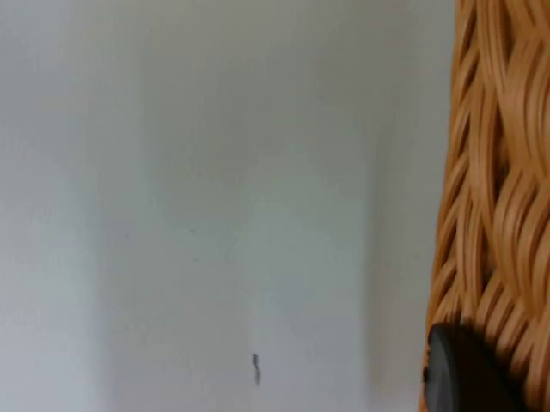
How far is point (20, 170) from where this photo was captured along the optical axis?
0.497ft

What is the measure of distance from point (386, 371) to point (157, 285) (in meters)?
0.103

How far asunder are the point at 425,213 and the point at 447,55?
0.187ft

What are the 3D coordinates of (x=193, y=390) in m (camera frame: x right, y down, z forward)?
(-0.030, 0.062, 0.189)

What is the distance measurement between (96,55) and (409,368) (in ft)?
0.551

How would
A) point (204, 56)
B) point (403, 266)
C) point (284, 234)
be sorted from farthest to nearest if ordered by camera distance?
point (403, 266)
point (284, 234)
point (204, 56)

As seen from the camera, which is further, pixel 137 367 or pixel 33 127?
pixel 137 367

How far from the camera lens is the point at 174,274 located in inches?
6.95

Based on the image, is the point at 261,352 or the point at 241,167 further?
the point at 261,352

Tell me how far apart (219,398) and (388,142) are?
111 mm

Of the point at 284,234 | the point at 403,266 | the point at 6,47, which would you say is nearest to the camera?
the point at 6,47

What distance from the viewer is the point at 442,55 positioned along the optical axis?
18.4 cm

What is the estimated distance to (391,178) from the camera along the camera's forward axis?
0.190 m

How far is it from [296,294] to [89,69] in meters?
0.101

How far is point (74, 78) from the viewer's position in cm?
15.0

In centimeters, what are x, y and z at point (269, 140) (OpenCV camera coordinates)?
(-0.3, -2.5, 17.1)

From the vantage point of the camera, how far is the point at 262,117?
169 mm

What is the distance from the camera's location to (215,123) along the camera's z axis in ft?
0.551

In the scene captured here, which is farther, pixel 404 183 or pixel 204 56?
pixel 404 183

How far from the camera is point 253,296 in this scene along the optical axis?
188 mm

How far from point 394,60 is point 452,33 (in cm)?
2.4

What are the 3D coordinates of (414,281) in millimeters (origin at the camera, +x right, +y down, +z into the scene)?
(54, 26, 209)

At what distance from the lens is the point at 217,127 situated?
0.168m
